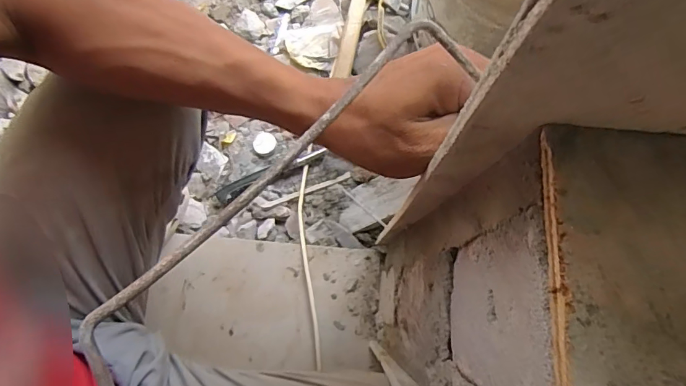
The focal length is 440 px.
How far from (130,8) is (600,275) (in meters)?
0.287

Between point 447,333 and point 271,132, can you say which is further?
point 271,132

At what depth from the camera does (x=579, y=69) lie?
4.64 inches

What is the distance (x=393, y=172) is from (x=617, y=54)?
152 mm

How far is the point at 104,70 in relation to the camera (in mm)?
287

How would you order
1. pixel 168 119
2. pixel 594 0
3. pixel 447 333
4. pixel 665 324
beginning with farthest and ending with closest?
pixel 168 119 > pixel 447 333 > pixel 665 324 > pixel 594 0

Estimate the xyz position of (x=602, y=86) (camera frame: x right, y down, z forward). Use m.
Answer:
(0.073, -0.030, 0.126)

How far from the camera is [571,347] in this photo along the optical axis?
0.421 ft

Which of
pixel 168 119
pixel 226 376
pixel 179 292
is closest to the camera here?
pixel 168 119

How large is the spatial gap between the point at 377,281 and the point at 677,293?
1.861ft

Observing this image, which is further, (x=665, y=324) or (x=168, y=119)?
(x=168, y=119)

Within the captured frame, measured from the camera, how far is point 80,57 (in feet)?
0.931

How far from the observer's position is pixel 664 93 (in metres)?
0.126

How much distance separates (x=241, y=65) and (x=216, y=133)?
57.0 centimetres

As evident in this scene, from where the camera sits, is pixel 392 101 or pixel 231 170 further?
pixel 231 170

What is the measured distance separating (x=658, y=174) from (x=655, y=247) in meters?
0.025

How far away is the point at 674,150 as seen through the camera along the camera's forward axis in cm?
14.9

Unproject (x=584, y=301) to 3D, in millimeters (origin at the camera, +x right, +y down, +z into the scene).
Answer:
(72, 32, 132)

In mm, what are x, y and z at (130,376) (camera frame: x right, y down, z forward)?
(-200, 173, 418)

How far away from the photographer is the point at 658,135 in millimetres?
151

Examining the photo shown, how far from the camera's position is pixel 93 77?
29.7 cm

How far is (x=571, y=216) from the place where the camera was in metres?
0.141

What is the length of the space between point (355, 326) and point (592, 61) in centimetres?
60.7
